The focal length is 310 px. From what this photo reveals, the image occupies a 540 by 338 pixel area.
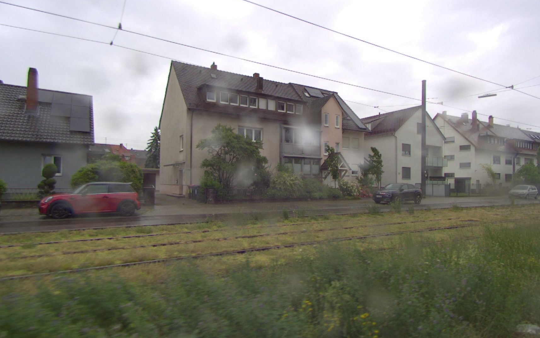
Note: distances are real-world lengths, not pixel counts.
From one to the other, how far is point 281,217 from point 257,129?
1734 cm

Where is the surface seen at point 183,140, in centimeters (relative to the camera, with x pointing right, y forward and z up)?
(-684, 2437, 219)

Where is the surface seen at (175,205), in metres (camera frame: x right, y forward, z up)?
(-5.14, 16.61, -1.87)

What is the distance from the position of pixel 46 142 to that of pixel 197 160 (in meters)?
10.0

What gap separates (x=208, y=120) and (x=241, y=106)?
3439mm

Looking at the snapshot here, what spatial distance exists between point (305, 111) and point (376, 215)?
19289 millimetres

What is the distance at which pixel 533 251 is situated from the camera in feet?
19.0

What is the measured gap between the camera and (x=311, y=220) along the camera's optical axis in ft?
38.0

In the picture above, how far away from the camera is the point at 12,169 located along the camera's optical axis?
1839cm

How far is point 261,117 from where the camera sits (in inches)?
1097

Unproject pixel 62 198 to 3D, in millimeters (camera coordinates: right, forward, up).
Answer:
(-8393, 12256, -1156)

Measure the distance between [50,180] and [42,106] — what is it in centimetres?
722

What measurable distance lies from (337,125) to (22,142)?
2582 centimetres

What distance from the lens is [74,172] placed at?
54.4ft

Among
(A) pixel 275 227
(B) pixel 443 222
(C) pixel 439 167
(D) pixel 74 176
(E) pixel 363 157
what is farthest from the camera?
(C) pixel 439 167

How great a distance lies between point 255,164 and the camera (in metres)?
22.8

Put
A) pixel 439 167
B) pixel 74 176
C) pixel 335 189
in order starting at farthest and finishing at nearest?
1. pixel 439 167
2. pixel 335 189
3. pixel 74 176

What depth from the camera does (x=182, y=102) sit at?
81.6 ft

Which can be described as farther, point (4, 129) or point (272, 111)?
point (272, 111)

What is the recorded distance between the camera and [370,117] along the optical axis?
4376cm

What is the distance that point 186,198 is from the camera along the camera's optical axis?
71.4 feet

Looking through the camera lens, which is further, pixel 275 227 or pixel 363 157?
pixel 363 157
